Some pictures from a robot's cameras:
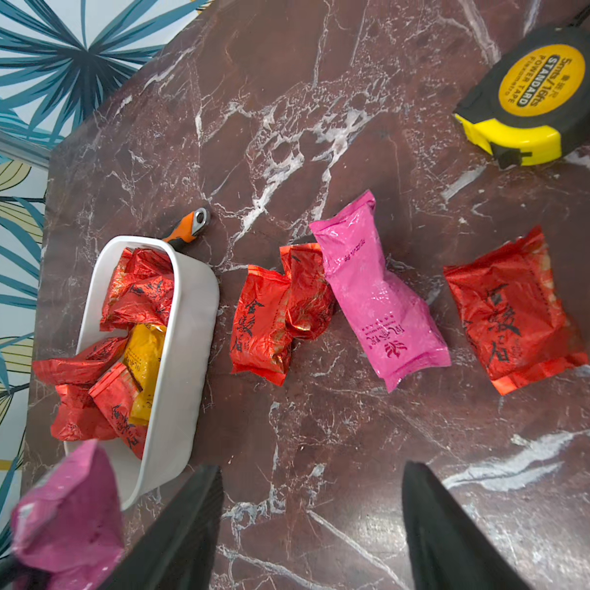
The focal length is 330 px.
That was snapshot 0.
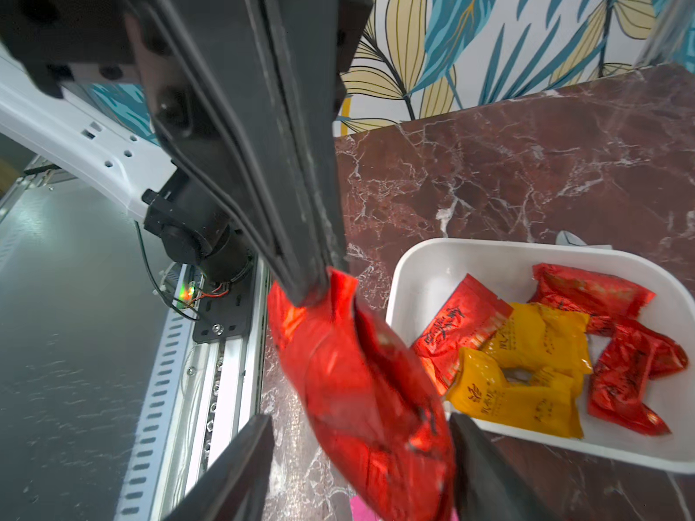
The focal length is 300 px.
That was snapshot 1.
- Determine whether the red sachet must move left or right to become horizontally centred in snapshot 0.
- Left.
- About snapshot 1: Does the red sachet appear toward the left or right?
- Right.
